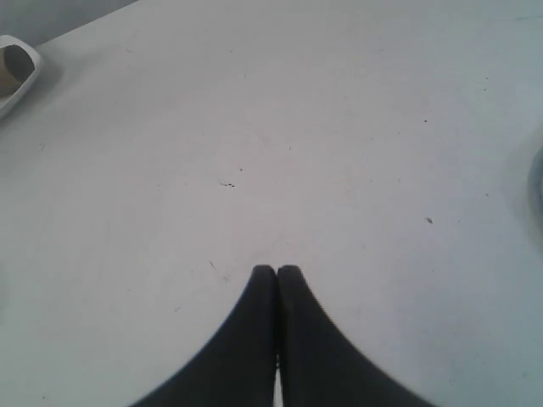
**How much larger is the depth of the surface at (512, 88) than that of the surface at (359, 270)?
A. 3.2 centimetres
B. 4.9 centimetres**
B. 4.9 centimetres

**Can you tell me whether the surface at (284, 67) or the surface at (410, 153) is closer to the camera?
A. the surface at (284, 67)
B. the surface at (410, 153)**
B. the surface at (410, 153)

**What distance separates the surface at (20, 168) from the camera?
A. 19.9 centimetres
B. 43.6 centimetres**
B. 43.6 centimetres

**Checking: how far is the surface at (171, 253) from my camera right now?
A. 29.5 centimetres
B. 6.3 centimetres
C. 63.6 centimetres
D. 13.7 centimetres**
A. 29.5 centimetres

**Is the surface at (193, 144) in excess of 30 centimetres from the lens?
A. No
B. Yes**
B. Yes

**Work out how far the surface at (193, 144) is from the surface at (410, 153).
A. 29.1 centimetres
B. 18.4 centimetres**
B. 18.4 centimetres

